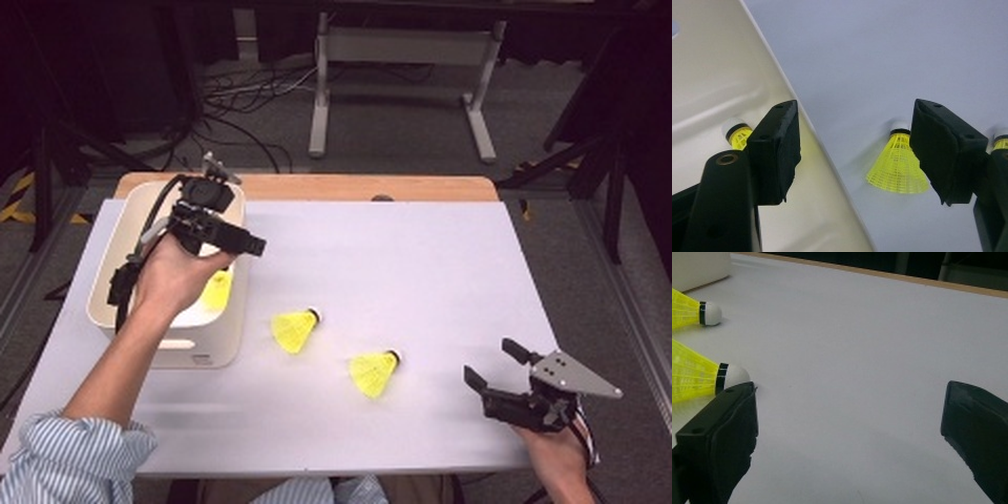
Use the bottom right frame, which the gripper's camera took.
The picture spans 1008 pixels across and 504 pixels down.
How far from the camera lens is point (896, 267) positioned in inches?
65.08

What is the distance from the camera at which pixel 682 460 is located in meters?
0.059

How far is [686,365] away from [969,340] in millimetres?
275

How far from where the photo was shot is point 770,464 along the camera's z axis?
15.3cm

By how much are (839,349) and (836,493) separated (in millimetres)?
150

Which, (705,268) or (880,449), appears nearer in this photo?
(880,449)

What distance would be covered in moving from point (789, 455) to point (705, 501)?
0.324 feet

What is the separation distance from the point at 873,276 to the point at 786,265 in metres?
0.178

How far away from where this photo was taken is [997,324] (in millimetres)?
313

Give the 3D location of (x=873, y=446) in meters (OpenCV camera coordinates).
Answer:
(0.022, 0.045, 0.166)

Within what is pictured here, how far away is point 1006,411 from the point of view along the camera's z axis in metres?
0.075

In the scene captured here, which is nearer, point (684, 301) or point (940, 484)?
point (940, 484)

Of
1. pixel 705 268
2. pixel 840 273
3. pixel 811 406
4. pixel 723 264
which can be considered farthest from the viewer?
pixel 840 273

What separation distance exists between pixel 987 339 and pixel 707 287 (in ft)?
1.328

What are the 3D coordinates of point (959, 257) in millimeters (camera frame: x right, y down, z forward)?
(661, -673, 1427)

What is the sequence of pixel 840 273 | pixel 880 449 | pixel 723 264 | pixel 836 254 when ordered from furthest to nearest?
pixel 836 254 → pixel 840 273 → pixel 723 264 → pixel 880 449

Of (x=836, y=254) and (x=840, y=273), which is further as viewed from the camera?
(x=836, y=254)

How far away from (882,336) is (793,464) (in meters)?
0.178

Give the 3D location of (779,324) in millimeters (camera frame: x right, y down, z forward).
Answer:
(-72, -65, 299)

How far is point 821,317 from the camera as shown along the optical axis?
31.7cm

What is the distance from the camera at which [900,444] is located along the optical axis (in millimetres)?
169

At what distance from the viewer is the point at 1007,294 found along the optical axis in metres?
0.434

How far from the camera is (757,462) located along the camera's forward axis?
15.3 centimetres
